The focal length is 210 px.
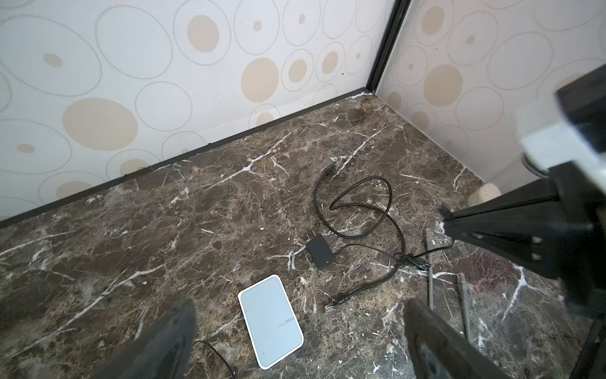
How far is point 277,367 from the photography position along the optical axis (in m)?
0.307

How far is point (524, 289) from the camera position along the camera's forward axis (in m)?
0.401

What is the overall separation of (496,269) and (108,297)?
0.696 metres

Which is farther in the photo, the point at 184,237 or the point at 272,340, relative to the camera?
the point at 184,237

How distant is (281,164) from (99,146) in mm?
368

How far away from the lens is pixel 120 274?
355 mm

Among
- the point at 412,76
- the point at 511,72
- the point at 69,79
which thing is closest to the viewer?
the point at 69,79

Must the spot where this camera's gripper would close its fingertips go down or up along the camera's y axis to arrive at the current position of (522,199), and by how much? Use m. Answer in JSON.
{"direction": "up", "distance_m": 0.044}

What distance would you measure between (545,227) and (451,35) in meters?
0.600

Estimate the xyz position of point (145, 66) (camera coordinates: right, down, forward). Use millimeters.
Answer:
(-277, -207, 382)

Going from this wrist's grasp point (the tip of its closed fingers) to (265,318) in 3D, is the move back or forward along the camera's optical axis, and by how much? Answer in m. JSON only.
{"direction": "forward", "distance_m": 0.225}

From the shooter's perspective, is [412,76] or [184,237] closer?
[184,237]

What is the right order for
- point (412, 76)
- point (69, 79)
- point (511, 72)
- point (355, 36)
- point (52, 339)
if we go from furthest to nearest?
point (412, 76) → point (355, 36) → point (511, 72) → point (69, 79) → point (52, 339)

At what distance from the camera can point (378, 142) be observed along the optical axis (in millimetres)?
589

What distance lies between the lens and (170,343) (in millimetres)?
76

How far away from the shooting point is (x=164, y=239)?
0.392 meters

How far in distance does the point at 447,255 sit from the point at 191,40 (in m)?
0.628

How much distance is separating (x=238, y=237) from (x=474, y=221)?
1.164 ft

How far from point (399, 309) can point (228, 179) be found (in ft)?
1.345

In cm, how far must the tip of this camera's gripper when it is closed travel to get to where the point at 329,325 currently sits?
29.5

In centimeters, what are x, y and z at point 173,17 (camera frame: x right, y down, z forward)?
(-21.5, -27.2, 35.9)

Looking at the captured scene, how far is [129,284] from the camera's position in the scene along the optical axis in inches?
13.67

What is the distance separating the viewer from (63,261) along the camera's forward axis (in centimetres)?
35.6

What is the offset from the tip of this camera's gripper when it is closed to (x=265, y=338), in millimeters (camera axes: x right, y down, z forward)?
(-48, 150, 212)

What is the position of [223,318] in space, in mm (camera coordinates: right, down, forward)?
(-120, 190, 334)

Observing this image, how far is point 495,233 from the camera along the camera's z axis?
192mm

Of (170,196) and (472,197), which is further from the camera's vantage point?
(472,197)
